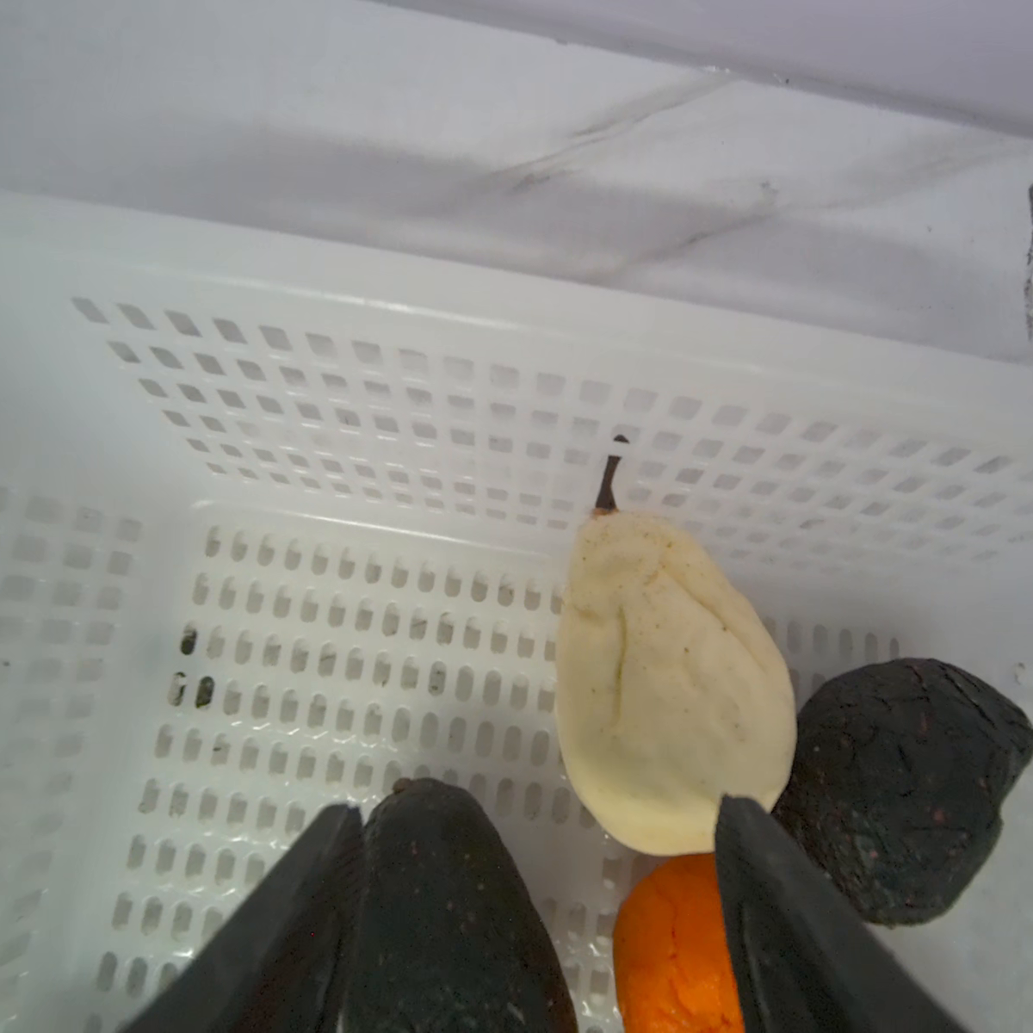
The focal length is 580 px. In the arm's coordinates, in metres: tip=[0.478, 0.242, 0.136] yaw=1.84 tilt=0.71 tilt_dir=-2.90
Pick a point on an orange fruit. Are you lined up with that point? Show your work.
Orange fruit: pixel (674, 974)
Going straight down, the gripper lands at: (521, 736)
Gap right in the image ≈ 0.039 m
Gap up in the image ≈ -0.048 m
Image right, in the arm's axes = (cos(yaw), sin(yaw)) = (cos(1.84), sin(1.84)) = (-0.266, 0.964)
Image up, in the arm's axes = (-sin(yaw), cos(yaw)) = (-0.964, -0.266)
Move = gap right × image right + gap up × image up = 0.039 × (-0.266, 0.964) + (-0.048) × (-0.964, -0.266) = (0.036, 0.050) m
Goal = tip + move = (0.478, 0.242) + (0.036, 0.050) = (0.514, 0.292) m
Distance to move = √(0.036² + 0.050²) = 0.062 m
Lined up (within 0.02 m)? 0.062 ≥ 0.02, so no
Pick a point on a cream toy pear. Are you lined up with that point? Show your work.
Cream toy pear: pixel (674, 683)
Going straight down, the gripper lands at: (521, 736)
Gap right in the image ≈ 0.037 m
Gap up in the image ≈ 0.020 m
Image right, in the arm's axes = (cos(yaw), sin(yaw)) = (cos(1.84), sin(1.84)) = (-0.266, 0.964)
Image up, in the arm's axes = (-sin(yaw), cos(yaw)) = (-0.964, -0.266)
Move = gap right × image right + gap up × image up = 0.037 × (-0.266, 0.964) + 0.020 × (-0.964, -0.266) = (-0.029, 0.030) m
Goal = tip + move = (0.478, 0.242) + (-0.029, 0.030) = (0.449, 0.272) m
Distance to move = √((-0.029)² + 0.030²) = 0.042 m
Lined up (within 0.02 m)? 0.042 ≥ 0.02, so no
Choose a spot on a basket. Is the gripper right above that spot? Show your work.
Basket: pixel (157, 492)
Going straight down, the gripper lands at: (521, 736)
Gap right in the image ≈ -0.127 m
Gap up in the image ≈ 0.078 m
Image right, in the arm's axes = (cos(yaw), sin(yaw)) = (cos(1.84), sin(1.84)) = (-0.266, 0.964)
Image up, in the arm's axes = (-sin(yaw), cos(yaw)) = (-0.964, -0.266)
Move = gap right × image right + gap up × image up = -0.127 × (-0.266, 0.964) + 0.078 × (-0.964, -0.266) = (-0.041, -0.143) m
Goal = tip + move = (0.478, 0.242) + (-0.041, -0.143) = (0.437, 0.099) m
Distance to move = √((-0.041)² + (-0.143)²) = 0.149 m
Lined up (within 0.02 m)? 0.149 ≥ 0.02, so no
